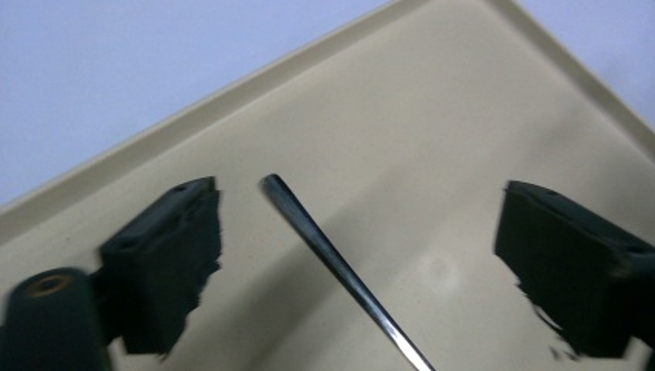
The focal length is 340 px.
Prompt: For this image, determine the depth of point column 243, row 285.
Response: 0.141 metres

Prompt: At which pixel can you see the tray, and how far away, in m? If something is missing from the image, reply "N/A".
Response: column 464, row 93, 0.214 metres

Prompt: Give me the direct distance from point column 104, row 105 to point column 212, row 14.
Response: 0.080 metres

Prompt: Any handle in view? Return a boolean.
Response: True

